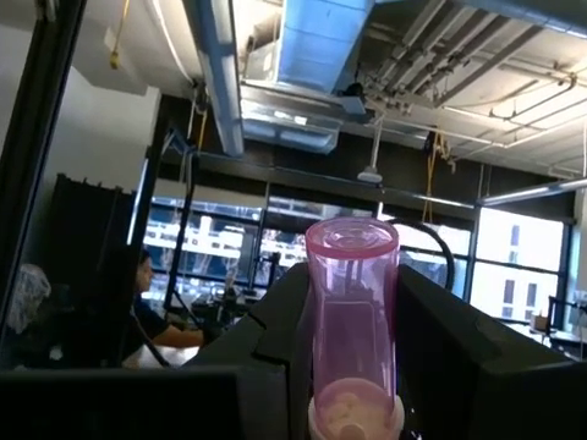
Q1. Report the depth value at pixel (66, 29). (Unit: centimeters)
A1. 51.2

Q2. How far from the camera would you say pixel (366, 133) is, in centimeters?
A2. 461.3

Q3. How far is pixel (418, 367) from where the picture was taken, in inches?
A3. 3.1

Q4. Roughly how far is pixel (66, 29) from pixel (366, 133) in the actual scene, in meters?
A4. 4.324

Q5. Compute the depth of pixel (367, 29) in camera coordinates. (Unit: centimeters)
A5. 296.8

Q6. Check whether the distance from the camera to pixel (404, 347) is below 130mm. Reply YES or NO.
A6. YES

